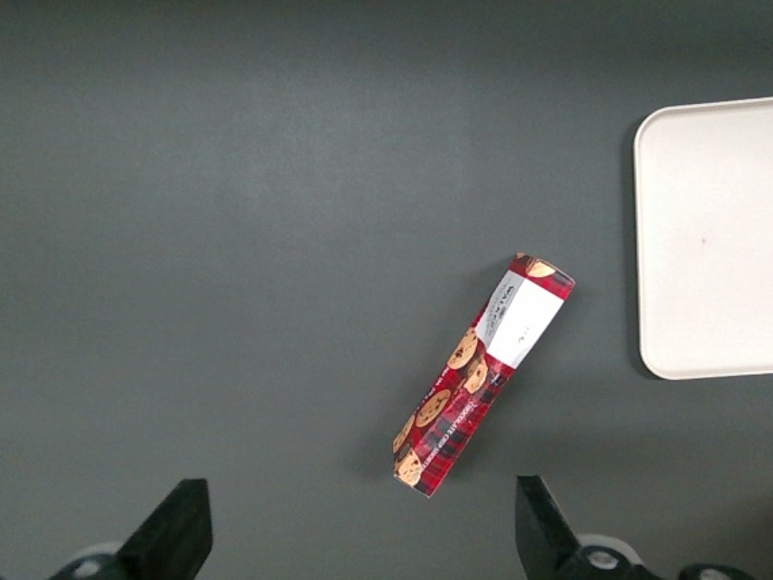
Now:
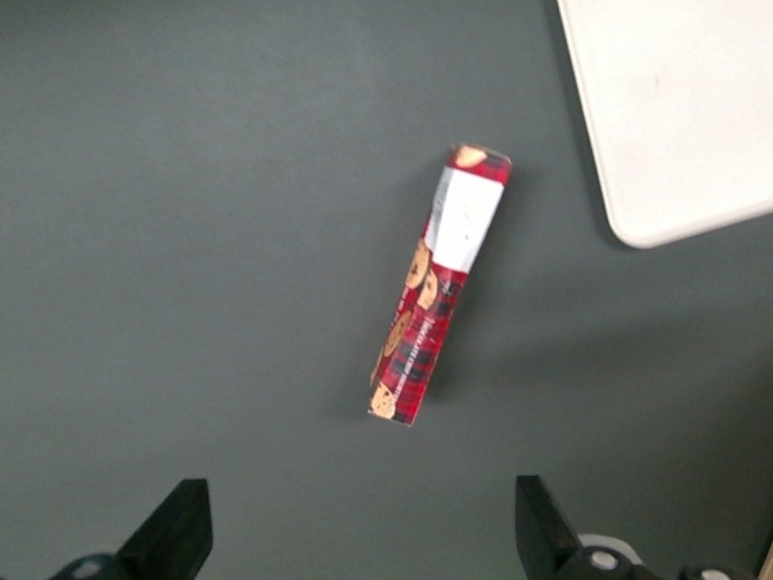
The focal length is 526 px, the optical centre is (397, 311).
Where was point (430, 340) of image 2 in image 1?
[468, 421]
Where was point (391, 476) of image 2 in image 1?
[388, 541]
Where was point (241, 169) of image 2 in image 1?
[325, 228]
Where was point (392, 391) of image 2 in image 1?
[422, 461]
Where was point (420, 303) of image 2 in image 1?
[467, 387]
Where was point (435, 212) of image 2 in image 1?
[493, 308]
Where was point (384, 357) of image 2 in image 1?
[416, 427]
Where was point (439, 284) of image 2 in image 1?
[489, 374]
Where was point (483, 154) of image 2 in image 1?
[553, 271]
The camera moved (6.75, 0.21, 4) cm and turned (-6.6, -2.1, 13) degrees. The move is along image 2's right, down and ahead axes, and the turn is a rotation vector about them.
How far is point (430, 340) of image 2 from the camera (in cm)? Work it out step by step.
Match in image 1: (468, 421)
Lens distortion: small
Corrected for the turn = (468, 421) rotated by (6.6, 2.1, -13) degrees = (502, 339)
Parallax in x = 502 - 430 = 72 px
Pixels from centre = 502 - 397 = 105 px
Depth = (focal length * move right - pixels from centre * move ahead) / parallax = (526 * 6.75 - 105 * 4) / 72 = (3550.5 - 420) / 72 = 3130.5 / 72 = 43.5 cm
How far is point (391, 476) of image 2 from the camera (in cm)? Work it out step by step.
Match in image 1: (388, 541)
Lens distortion: small
Corrected for the turn = (388, 541) rotated by (6.6, 2.1, -13) degrees = (450, 467)
Parallax in x = 450 - 391 = 59 px
Pixels from centre = 450 - 397 = 53 px
Depth = (focal length * move right - pixels from centre * move ahead) / parallax = (526 * 6.75 - 53 * 4) / 59 = (3550.5 - 212) / 59 = 3338.5 / 59 = 56.6 cm
